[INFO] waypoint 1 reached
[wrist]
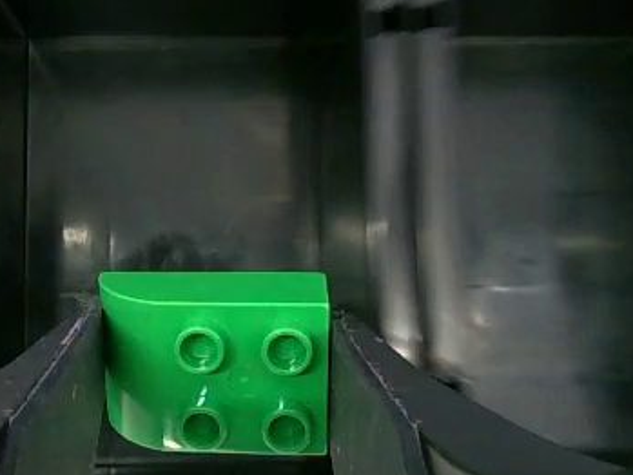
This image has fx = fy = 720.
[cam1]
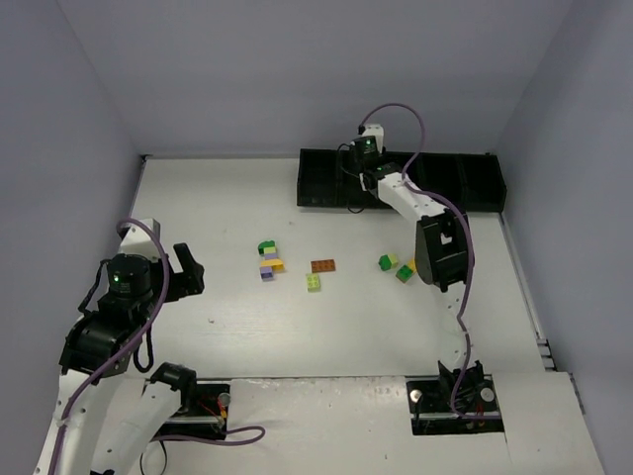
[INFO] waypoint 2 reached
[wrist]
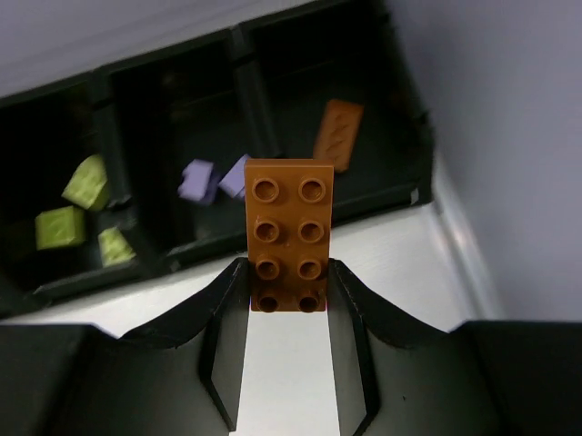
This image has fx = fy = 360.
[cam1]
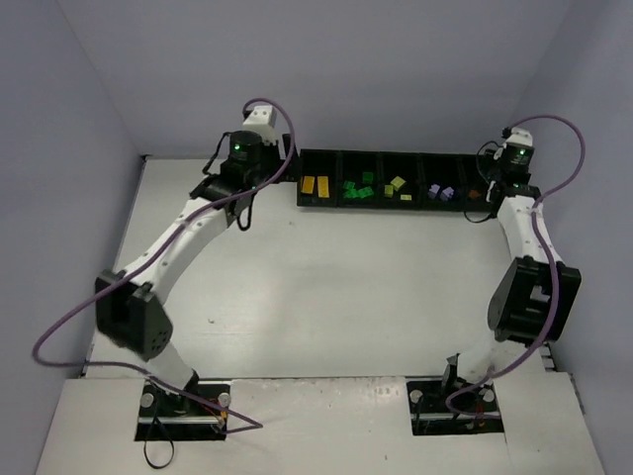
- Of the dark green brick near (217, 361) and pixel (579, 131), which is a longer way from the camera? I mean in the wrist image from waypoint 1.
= pixel (579, 131)
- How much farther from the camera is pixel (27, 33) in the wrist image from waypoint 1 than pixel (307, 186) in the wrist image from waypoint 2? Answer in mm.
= 98
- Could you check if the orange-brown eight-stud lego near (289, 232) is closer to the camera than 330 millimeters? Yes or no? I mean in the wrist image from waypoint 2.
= yes
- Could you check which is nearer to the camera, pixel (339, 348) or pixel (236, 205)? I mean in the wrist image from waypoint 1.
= pixel (339, 348)
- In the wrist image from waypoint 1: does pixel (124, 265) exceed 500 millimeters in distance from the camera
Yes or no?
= no
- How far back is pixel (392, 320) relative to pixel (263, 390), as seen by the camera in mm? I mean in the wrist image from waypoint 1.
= 37
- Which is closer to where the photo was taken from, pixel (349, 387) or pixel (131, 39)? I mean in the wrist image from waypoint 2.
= pixel (349, 387)
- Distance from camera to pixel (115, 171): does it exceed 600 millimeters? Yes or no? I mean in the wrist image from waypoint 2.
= no
